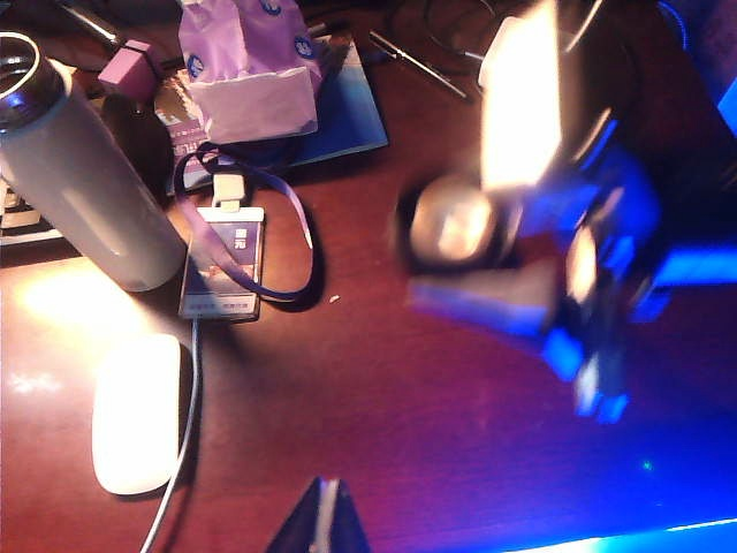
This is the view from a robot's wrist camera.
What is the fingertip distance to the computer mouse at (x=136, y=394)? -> 0.327 meters
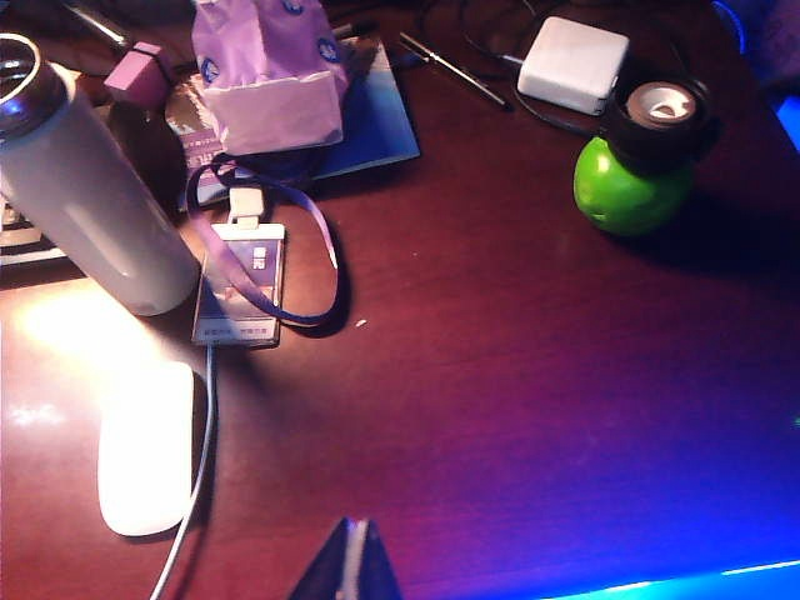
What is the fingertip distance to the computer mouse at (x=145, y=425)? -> 0.328 meters
